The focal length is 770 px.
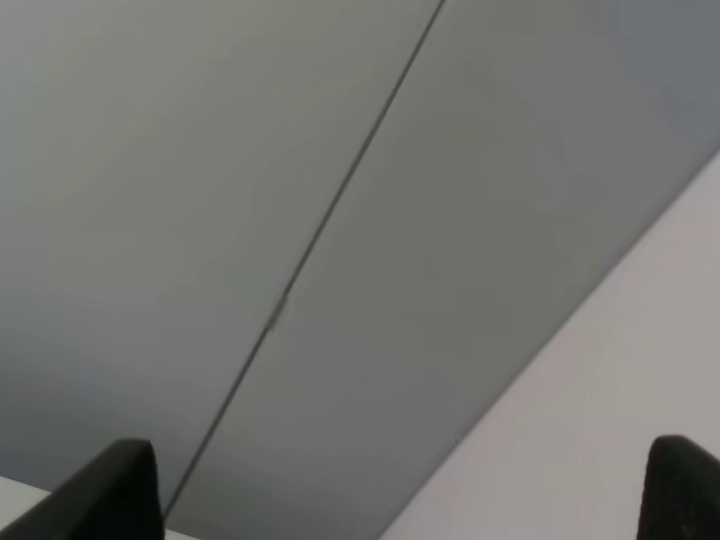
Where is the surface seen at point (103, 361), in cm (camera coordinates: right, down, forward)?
(-26.0, 9.3, 79.8)

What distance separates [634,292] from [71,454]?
2.042ft

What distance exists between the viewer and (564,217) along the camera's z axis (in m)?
0.767

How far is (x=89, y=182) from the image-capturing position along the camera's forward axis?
2.222 ft

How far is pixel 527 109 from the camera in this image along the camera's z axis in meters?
0.691

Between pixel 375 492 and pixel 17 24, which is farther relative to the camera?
pixel 375 492

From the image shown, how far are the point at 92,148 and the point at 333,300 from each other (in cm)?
26.6

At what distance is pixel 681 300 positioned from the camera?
0.712 meters

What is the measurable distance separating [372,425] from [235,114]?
398 mm

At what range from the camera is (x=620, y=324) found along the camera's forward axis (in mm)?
771

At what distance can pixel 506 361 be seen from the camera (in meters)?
0.863

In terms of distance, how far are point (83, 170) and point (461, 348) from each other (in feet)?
1.383

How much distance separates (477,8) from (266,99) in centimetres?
18.9

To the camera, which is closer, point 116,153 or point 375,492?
point 116,153

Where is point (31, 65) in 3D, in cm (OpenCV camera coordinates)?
(-25.6, -16.0, 61.5)

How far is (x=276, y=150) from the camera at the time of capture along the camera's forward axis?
0.677 meters

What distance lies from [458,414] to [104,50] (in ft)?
1.772

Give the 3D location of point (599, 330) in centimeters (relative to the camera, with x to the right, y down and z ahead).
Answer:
(24.6, 6.3, 79.5)

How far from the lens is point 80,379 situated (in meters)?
0.810

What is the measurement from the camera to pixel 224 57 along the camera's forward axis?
0.627m

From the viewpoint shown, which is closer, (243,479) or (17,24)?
(17,24)
